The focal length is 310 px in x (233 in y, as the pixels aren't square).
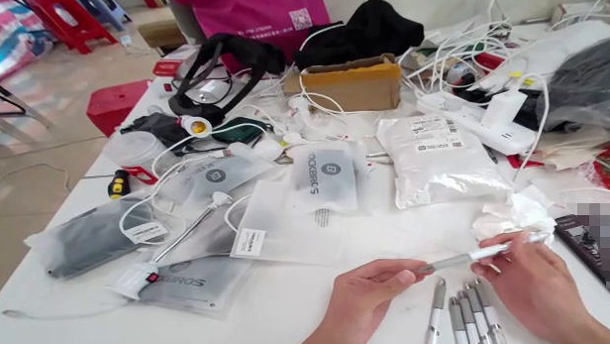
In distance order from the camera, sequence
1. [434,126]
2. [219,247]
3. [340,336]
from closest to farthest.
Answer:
1. [340,336]
2. [219,247]
3. [434,126]

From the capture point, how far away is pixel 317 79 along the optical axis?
2.207ft

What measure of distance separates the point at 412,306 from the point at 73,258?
19.49 inches

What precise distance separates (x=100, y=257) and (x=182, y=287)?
17.5cm

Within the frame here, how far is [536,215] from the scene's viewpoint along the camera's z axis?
1.165 feet

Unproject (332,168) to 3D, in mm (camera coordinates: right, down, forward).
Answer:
(45, -5, 512)

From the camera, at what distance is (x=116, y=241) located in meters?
0.51

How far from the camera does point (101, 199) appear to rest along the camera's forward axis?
24.38 inches

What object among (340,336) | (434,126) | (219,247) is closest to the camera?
(340,336)

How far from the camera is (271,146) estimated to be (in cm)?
62.8

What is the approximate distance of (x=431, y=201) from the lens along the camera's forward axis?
447 millimetres

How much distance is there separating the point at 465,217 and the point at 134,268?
0.46m

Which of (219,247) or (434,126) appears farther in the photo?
(434,126)

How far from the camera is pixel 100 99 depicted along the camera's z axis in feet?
5.78

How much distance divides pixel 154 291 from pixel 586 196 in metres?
0.63

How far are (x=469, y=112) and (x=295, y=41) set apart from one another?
0.46 metres

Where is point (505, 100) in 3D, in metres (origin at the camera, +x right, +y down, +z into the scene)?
(0.315, -0.148, 0.500)

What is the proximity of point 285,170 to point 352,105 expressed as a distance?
245mm

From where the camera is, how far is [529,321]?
0.24 m

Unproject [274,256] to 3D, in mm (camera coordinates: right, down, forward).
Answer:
(-43, 146, 412)

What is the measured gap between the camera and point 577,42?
568 mm

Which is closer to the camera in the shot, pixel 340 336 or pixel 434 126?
pixel 340 336
